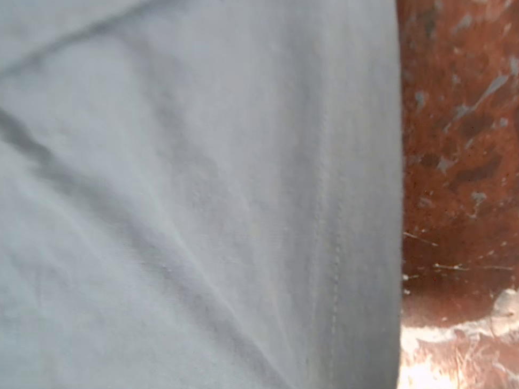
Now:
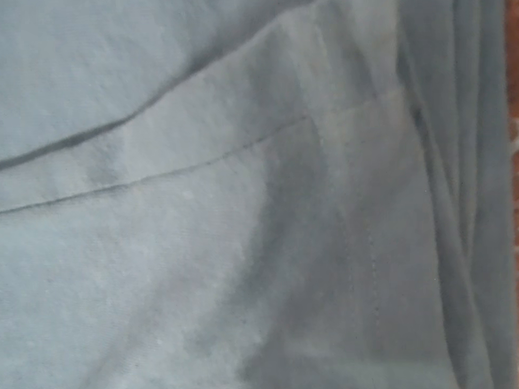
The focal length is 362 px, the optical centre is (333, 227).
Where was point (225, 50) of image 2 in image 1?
out of view
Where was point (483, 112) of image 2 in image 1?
out of view
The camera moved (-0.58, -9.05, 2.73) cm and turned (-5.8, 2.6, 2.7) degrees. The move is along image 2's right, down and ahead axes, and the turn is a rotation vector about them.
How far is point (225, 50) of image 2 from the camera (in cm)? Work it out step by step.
In image 1: out of view, so can't triangulate
Estimated depth ≈ 8.3 cm
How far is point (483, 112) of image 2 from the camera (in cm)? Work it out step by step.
In image 1: out of view, so can't triangulate
Estimated depth ≈ 7.9 cm
